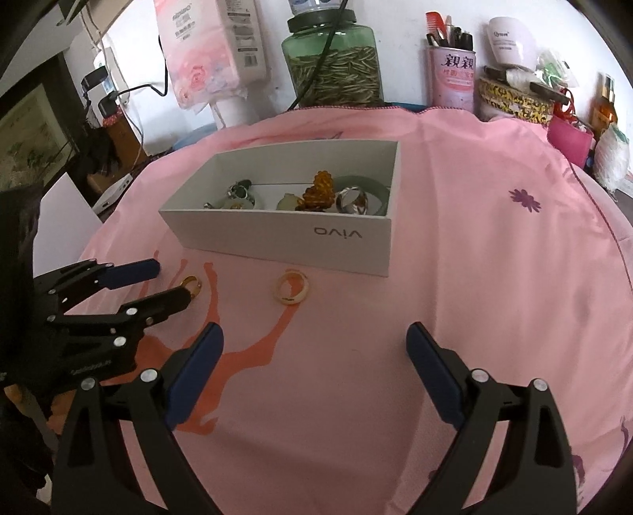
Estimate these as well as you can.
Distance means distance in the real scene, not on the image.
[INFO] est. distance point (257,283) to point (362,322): 3.0 inches
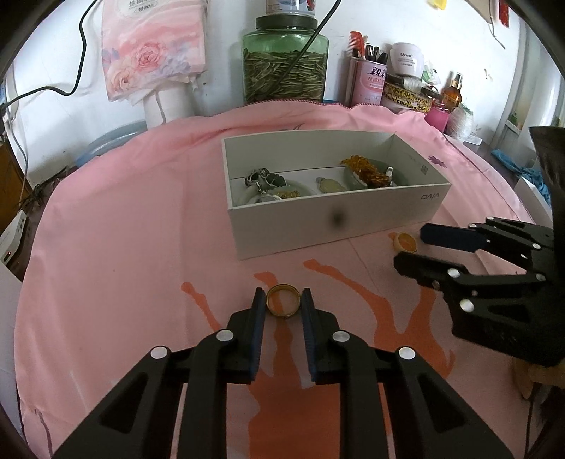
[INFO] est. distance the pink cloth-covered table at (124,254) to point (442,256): 10.7 inches
